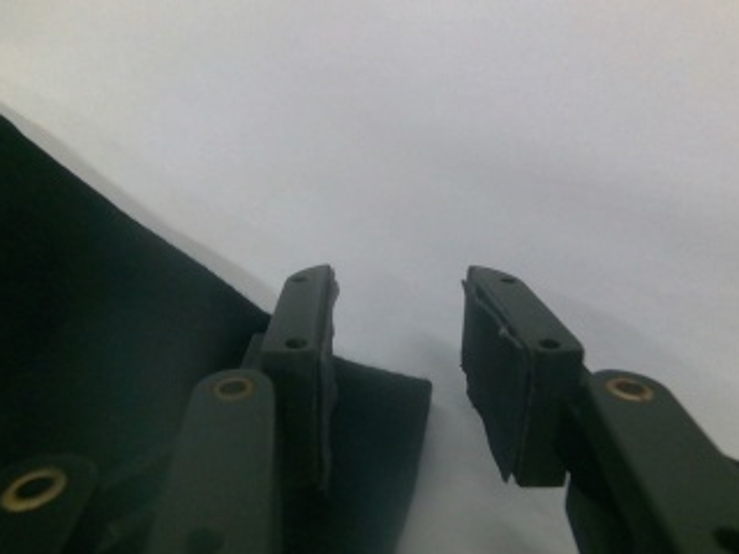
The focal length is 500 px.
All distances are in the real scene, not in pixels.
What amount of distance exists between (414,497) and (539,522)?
1.15 inches

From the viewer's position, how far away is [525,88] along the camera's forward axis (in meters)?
0.173

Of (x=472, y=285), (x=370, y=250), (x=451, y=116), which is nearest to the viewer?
(x=472, y=285)

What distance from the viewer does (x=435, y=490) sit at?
10.4 centimetres

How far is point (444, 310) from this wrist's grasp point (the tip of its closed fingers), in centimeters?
2.4

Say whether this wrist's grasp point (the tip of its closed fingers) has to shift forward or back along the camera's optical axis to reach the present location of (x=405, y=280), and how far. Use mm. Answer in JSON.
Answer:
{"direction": "forward", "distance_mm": 24}

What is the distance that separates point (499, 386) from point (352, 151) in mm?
104

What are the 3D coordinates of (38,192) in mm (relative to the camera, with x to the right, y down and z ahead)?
(-108, -27, 159)

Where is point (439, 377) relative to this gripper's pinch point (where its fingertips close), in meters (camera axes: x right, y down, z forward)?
(0.011, 0.017, 0.004)

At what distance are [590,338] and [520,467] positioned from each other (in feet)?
0.198

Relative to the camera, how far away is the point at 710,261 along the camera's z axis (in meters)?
0.134

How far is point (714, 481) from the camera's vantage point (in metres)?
0.051

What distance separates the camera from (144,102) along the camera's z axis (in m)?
0.183

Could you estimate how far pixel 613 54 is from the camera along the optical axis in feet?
0.591

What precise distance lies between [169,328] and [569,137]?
13.2 centimetres

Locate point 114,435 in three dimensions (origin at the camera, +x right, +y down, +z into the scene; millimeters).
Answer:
(-54, 33, 103)

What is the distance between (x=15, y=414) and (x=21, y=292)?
39mm

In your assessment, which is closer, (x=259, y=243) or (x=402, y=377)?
(x=402, y=377)

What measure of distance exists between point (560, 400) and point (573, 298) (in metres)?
0.066

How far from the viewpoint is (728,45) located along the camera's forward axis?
178 millimetres

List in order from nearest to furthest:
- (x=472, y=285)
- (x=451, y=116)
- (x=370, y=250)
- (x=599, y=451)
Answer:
1. (x=599, y=451)
2. (x=472, y=285)
3. (x=370, y=250)
4. (x=451, y=116)

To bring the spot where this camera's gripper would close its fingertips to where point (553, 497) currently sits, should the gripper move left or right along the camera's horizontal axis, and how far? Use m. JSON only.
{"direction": "right", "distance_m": 0.033}

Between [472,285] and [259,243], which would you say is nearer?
[472,285]

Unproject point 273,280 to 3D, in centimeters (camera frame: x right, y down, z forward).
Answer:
(-2.6, 0.1, 13.8)

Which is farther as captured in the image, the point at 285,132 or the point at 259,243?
the point at 285,132

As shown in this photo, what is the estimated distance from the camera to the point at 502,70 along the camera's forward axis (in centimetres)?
17.9

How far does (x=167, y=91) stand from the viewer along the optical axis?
18.6cm
